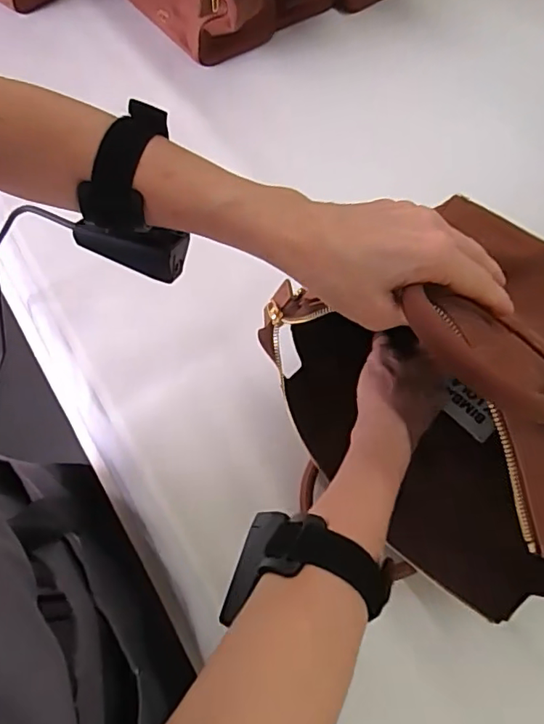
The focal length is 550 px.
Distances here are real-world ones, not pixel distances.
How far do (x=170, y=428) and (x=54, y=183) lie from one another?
25.2 cm

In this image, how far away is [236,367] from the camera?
19.45 inches

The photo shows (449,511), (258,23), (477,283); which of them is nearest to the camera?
(477,283)

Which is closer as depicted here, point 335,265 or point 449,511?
point 335,265

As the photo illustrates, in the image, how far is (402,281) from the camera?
28.8 centimetres

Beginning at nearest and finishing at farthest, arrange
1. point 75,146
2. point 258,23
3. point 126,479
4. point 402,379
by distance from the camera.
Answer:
1. point 75,146
2. point 402,379
3. point 126,479
4. point 258,23

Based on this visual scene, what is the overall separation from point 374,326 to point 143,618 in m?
0.429

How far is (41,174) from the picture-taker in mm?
276

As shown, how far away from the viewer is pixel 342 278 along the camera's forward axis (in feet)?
0.944

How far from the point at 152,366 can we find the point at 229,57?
48.4 centimetres

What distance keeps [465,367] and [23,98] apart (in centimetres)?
25.9

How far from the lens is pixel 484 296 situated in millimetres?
309

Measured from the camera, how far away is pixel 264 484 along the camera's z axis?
45.4 cm

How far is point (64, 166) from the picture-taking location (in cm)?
27.0

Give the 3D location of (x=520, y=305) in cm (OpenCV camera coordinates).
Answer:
(18.3, -4.5, 42.4)

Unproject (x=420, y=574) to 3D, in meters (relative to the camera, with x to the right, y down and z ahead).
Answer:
(0.105, 0.151, 0.419)

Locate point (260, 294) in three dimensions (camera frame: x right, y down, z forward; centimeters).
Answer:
(-1.2, -6.4, 49.3)

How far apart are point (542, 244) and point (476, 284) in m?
0.165

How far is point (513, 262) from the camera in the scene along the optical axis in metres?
0.430

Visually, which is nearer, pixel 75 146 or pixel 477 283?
pixel 75 146

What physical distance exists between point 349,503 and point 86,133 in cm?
24.1

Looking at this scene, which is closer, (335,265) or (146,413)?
(335,265)

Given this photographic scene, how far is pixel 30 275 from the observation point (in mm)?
540
